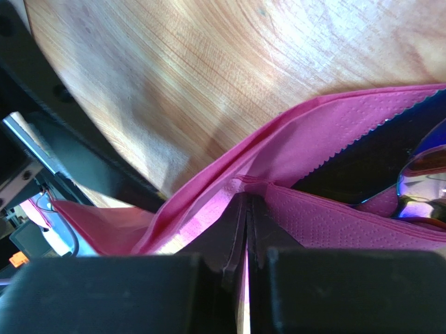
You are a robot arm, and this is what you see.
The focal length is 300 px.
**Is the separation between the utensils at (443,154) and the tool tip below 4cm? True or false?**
False.

